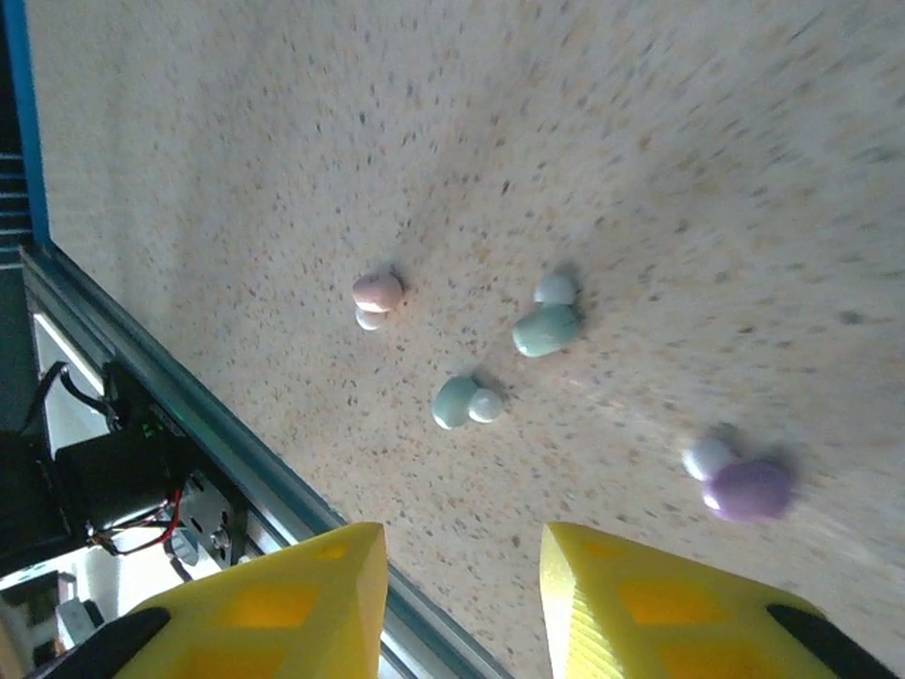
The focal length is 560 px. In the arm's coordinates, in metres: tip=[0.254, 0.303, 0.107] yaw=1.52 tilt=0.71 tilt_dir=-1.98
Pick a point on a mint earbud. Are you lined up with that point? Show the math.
Mint earbud: at (545, 330)
Going straight down, the gripper lands at: (660, 402)
Offset right in the image ≈ -0.033 m
Offset up in the image ≈ 0.020 m
Image right, in the arm's axes = (cos(yaw), sin(yaw)) = (cos(1.52), sin(1.52)) = (0.051, 0.999)
Image up, in the arm's axes = (-sin(yaw), cos(yaw)) = (-0.999, 0.051)
Move = offset right · image right + offset up · image up = -0.033 · (0.051, 0.999) + 0.020 · (-0.999, 0.051) = (-0.022, -0.032) m
Goal = tip + move = (0.254, 0.303) + (-0.022, -0.032) = (0.232, 0.271) m
Distance to move = √((-0.022)² + (-0.032)²) = 0.039 m
Lined up (within 0.02 m)? 0.039 ≥ 0.02, so no
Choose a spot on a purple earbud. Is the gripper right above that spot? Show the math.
Purple earbud: at (747, 488)
Going straight down, the gripper lands at: (660, 402)
Offset right in the image ≈ 0.027 m
Offset up in the image ≈ -0.016 m
Image right, in the arm's axes = (cos(yaw), sin(yaw)) = (cos(1.52), sin(1.52)) = (0.051, 0.999)
Image up, in the arm's axes = (-sin(yaw), cos(yaw)) = (-0.999, 0.051)
Move = offset right · image right + offset up · image up = 0.027 · (0.051, 0.999) + (-0.016) · (-0.999, 0.051) = (0.017, 0.026) m
Goal = tip + move = (0.254, 0.303) + (0.017, 0.026) = (0.271, 0.329) m
Distance to move = √(0.017² + 0.026²) = 0.031 m
Lined up (within 0.02 m)? 0.031 ≥ 0.02, so no
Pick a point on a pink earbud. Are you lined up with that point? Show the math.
Pink earbud: at (376, 292)
Going straight down, the gripper lands at: (660, 402)
Offset right in the image ≈ -0.108 m
Offset up in the image ≈ 0.027 m
Image right, in the arm's axes = (cos(yaw), sin(yaw)) = (cos(1.52), sin(1.52)) = (0.051, 0.999)
Image up, in the arm's axes = (-sin(yaw), cos(yaw)) = (-0.999, 0.051)
Move = offset right · image right + offset up · image up = -0.108 · (0.051, 0.999) + 0.027 · (-0.999, 0.051) = (-0.032, -0.107) m
Goal = tip + move = (0.254, 0.303) + (-0.032, -0.107) = (0.222, 0.196) m
Distance to move = √((-0.032)² + (-0.107)²) = 0.112 m
Lined up (within 0.02 m)? 0.112 ≥ 0.02, so no
